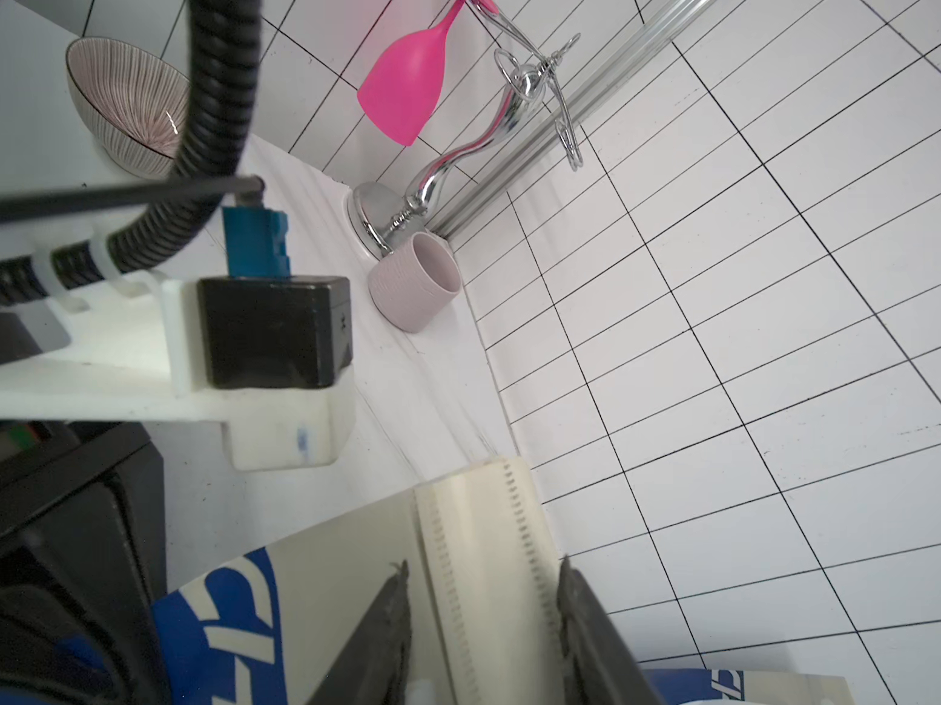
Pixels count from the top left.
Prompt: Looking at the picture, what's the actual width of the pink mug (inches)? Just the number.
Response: 4.9

